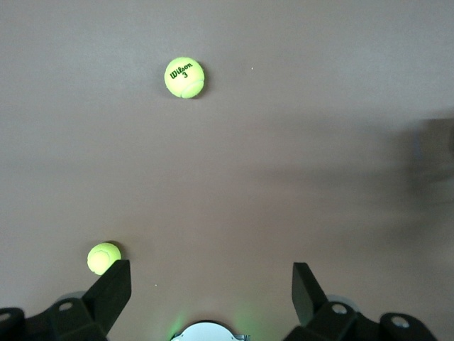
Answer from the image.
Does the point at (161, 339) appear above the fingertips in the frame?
No.
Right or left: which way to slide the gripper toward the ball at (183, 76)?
Left.
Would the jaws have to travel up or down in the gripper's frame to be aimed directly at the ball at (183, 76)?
Up.
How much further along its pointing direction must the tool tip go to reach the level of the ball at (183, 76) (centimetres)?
31.1 cm.
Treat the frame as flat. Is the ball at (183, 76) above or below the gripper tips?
Above.
